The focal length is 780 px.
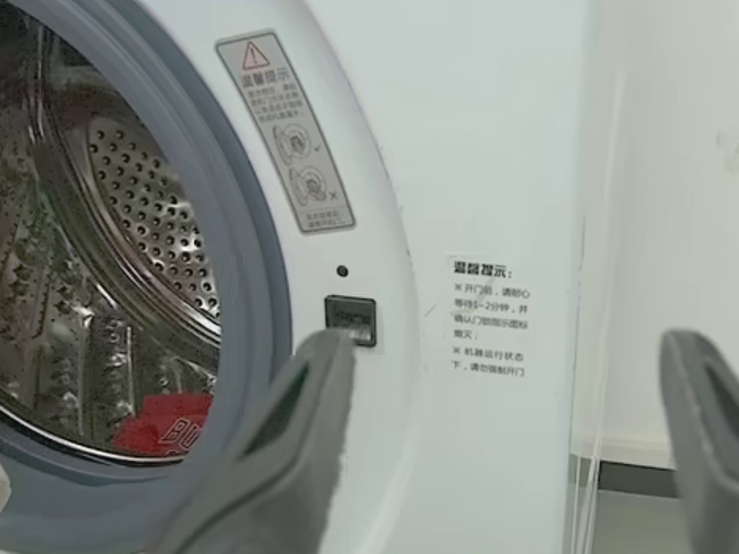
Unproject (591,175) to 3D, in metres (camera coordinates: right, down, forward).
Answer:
(0.082, -0.038, 0.283)

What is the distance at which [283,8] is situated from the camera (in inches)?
11.99

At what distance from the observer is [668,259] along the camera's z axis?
864 millimetres

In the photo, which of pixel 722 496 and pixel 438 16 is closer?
pixel 722 496

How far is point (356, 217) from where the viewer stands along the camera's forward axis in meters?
0.326

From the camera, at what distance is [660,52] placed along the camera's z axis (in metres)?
0.796

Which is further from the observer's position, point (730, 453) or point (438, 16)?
point (438, 16)

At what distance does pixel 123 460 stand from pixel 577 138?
1.292 feet

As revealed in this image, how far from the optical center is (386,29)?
277 millimetres

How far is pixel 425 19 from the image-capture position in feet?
0.889

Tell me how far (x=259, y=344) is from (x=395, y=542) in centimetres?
10.9

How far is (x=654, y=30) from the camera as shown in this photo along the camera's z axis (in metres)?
0.792

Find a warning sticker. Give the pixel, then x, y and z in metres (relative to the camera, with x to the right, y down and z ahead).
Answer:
(285, 138), at (-0.033, -0.056, 0.326)

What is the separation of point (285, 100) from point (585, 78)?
122mm

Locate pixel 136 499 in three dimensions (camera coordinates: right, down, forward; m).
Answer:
(-0.122, 0.118, 0.430)

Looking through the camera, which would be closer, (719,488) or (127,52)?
(719,488)

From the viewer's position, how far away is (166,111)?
337mm

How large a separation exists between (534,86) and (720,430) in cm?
19.9
